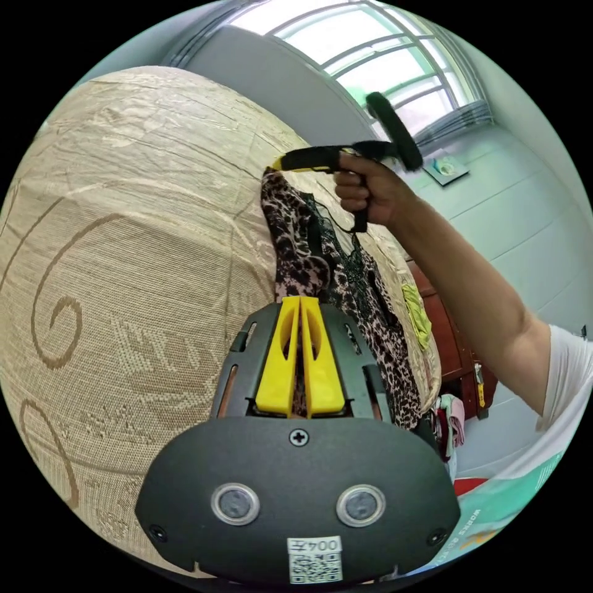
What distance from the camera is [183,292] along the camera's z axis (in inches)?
5.33

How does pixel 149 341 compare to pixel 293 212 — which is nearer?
pixel 149 341

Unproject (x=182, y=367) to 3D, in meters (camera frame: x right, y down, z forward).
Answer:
(-0.093, 0.051, 0.115)

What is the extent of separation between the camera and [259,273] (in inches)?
8.19

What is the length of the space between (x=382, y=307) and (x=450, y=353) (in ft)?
3.431

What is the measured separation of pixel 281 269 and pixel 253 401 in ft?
0.622

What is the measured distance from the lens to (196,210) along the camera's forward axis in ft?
0.567

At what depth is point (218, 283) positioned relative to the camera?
6.47 inches

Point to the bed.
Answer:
[136,247]

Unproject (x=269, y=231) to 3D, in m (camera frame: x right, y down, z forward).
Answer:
(-0.049, -0.110, 0.256)

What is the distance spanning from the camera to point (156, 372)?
0.322ft

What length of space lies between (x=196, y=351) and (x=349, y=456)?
0.133 metres

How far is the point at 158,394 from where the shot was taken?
0.092m

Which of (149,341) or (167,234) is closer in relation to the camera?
(149,341)

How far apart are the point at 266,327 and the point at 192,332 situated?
8.2 cm

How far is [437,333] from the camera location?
1.100 m

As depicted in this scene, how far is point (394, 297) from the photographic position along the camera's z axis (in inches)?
32.79

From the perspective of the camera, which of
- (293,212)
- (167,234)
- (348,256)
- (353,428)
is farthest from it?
(348,256)
